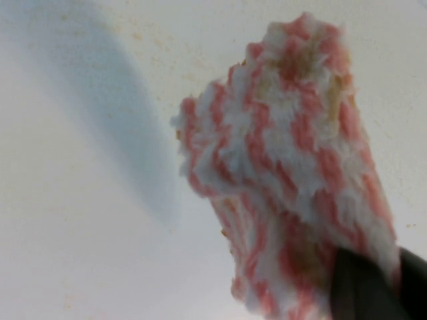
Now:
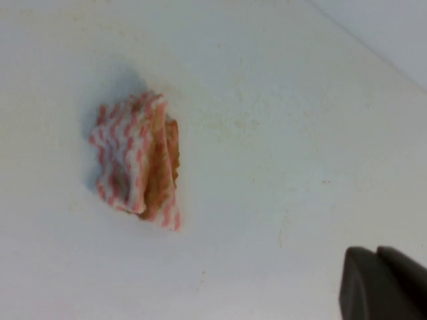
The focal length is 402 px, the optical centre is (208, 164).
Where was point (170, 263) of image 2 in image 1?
out of view
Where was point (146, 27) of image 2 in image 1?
[164, 37]
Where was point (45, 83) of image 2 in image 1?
[18, 135]
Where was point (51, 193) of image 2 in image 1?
[39, 294]
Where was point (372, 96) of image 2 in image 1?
out of view
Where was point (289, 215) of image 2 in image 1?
hidden
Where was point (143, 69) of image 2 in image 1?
[162, 100]
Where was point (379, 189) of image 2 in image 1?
out of view
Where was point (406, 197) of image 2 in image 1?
out of view
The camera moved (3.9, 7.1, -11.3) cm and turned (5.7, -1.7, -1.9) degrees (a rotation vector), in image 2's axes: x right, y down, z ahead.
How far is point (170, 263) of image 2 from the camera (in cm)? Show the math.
In image 1: out of view, so can't triangulate
Depth ≈ 38.2 cm
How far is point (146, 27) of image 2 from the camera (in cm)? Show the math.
In image 1: (164, 37)
Lens distortion: small
Without the rotation = (164, 37) rotated by (-5.7, 1.7, 1.9) degrees = (180, 79)
Shift in y = 79 - 27 = 52 px
Pixels from centre = 79 - 164 = -85 px
Depth = (focal length · move down - pixels from centre · move ahead) / shift = (402 · 7.1 - (-85) · (-11.3)) / 52 = (2854.2 - 960.5) / 52 = 1893.7 / 52 = 36.4 cm
